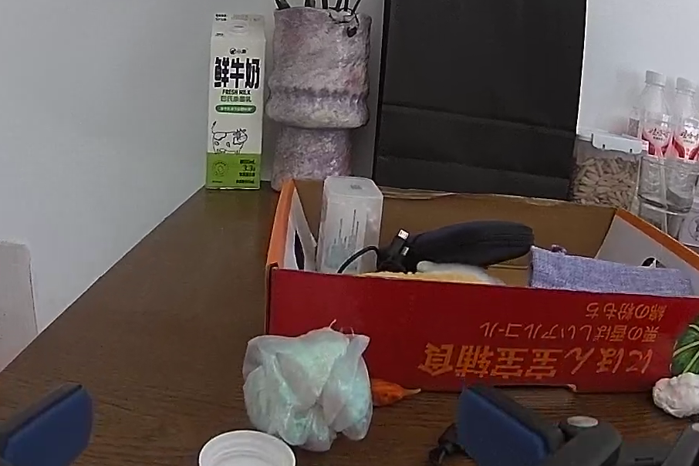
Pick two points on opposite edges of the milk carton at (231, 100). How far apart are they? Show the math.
Real size: about 7.0 cm
Opposite edges: (209, 100), (263, 102)
Apparent size = sqrt((263 - 209)^2 + (102 - 100)^2) = 54 px
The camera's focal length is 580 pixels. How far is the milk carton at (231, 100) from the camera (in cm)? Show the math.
Depth = focal length * real size / apparent size = 580 * 7.0 / 54 = 75.2 cm
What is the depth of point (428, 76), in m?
0.677
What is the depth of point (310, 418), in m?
0.251
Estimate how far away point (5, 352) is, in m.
1.050
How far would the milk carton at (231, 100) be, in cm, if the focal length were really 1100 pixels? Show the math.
Depth = focal length * real size / apparent size = 1100 * 7.0 / 54 = 142.6 cm
